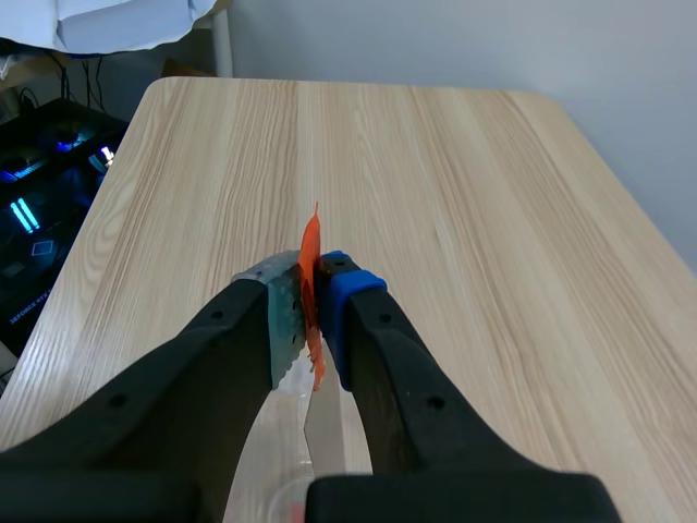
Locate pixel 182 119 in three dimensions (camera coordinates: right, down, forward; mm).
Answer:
(-216, -175, 531)

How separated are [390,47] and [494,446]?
2.579 ft

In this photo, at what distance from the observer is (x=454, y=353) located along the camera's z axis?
1.125 ft

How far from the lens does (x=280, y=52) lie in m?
0.866

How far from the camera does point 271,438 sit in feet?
0.942

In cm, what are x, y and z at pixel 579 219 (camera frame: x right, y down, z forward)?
(24.7, -4.4, 46.5)

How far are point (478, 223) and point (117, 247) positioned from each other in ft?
1.159

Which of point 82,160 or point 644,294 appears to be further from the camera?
point 82,160

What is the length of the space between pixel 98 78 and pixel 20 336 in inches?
26.48

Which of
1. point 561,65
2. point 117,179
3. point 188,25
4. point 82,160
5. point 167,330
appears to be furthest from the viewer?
point 82,160

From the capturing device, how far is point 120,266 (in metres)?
0.373

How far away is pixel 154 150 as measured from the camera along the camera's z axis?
48.4cm

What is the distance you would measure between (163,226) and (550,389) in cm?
37.0

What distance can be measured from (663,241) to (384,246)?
12.08 inches

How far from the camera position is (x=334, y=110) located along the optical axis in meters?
0.575

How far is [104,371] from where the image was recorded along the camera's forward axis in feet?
1.014

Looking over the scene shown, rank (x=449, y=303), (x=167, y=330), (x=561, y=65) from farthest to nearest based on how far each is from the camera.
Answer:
(x=561, y=65)
(x=449, y=303)
(x=167, y=330)

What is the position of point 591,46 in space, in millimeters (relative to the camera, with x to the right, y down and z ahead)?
(331, -297, 587)

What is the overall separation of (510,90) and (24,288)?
1039 mm

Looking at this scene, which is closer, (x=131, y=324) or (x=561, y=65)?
(x=131, y=324)

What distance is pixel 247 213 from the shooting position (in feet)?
1.412

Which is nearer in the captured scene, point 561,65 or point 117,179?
point 117,179

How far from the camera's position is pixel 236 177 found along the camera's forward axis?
466mm
